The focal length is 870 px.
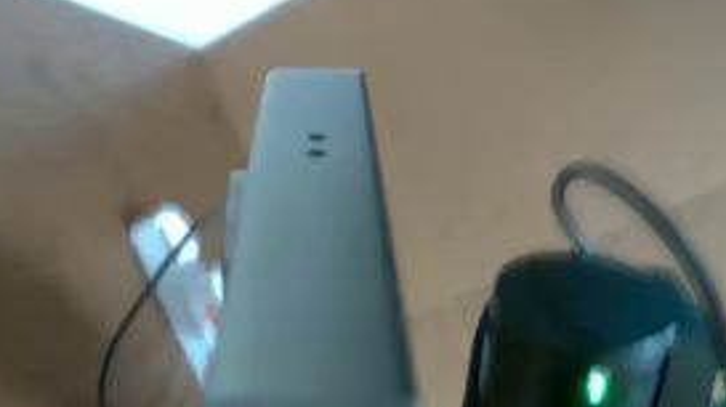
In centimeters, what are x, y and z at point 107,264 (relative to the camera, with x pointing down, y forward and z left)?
(4.3, 60.2, 18.1)

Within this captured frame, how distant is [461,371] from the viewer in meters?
1.070

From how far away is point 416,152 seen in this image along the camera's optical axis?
106.0 centimetres

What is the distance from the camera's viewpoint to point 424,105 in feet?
3.456

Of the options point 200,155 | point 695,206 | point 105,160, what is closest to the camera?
point 105,160

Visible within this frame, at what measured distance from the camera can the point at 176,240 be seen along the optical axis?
0.660 meters

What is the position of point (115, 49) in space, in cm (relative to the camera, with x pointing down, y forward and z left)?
(-14.4, 81.8, 23.3)

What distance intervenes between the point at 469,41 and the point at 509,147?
0.132 m

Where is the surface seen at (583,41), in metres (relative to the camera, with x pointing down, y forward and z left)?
(-0.181, 1.012, -0.248)

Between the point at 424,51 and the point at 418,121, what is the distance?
8.0 centimetres

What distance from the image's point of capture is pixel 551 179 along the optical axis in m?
1.033

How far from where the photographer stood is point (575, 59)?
1015 mm

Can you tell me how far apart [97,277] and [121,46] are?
0.335m

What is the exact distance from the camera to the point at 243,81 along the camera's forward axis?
1.091 meters

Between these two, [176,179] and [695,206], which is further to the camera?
[695,206]

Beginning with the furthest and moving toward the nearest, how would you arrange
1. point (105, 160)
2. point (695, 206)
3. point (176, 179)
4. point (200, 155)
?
point (695, 206), point (200, 155), point (176, 179), point (105, 160)

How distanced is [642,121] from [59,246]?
2.292ft

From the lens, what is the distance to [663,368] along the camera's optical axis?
0.851ft

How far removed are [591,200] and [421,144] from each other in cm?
21.0

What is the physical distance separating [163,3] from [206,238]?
251 millimetres

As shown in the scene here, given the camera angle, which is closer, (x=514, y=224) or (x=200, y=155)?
(x=200, y=155)

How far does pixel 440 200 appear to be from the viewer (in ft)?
3.478
